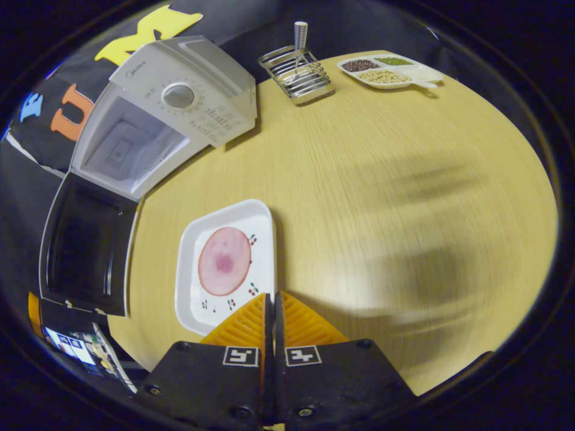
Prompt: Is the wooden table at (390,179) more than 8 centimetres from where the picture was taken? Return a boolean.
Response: true

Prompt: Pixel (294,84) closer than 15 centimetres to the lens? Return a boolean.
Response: false

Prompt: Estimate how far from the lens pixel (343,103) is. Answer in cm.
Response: 20.6 centimetres

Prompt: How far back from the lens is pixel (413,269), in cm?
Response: 11.1 centimetres

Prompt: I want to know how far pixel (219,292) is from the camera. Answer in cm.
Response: 17.1 centimetres

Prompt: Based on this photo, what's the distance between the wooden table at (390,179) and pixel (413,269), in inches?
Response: 3.3 inches

